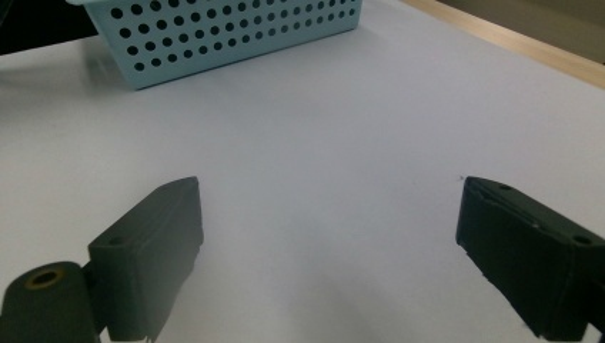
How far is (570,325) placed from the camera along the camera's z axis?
65 mm

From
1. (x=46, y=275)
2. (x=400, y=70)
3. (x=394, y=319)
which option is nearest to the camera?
(x=46, y=275)

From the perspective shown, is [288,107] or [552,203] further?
[288,107]

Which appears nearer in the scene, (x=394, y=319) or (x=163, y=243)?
(x=163, y=243)

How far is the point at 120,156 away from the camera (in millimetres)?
237

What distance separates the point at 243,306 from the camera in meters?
0.162

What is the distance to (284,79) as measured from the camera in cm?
30.5

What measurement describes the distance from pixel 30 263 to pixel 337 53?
31.1 centimetres

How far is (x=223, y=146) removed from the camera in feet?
0.797

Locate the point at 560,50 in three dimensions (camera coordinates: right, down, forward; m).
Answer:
(0.318, -0.148, 0.379)

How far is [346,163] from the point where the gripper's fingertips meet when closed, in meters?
0.119

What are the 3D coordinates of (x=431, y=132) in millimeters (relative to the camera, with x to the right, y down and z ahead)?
(105, -31, 250)

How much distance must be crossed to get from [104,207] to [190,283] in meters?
0.087

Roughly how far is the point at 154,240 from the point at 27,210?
0.203 metres

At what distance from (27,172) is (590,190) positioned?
0.397 metres

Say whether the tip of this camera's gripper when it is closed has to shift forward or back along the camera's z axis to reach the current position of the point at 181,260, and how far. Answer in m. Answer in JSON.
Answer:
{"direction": "back", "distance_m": 0.033}

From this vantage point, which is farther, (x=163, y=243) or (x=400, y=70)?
(x=400, y=70)

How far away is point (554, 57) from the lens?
36.7 centimetres

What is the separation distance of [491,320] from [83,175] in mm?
274

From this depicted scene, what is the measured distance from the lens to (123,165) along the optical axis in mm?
231

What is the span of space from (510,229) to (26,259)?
241 mm

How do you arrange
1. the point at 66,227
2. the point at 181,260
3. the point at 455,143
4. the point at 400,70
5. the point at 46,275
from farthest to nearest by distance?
1. the point at 400,70
2. the point at 455,143
3. the point at 66,227
4. the point at 181,260
5. the point at 46,275

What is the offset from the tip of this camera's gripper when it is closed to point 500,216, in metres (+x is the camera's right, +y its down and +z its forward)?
(0.042, 0.005, -0.034)

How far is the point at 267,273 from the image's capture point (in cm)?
17.4

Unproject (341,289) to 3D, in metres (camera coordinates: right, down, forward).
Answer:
(0.021, 0.064, 0.167)

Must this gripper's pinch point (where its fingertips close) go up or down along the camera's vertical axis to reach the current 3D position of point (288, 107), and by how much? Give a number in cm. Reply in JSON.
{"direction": "up", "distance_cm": 6.2}

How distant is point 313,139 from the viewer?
0.808 ft
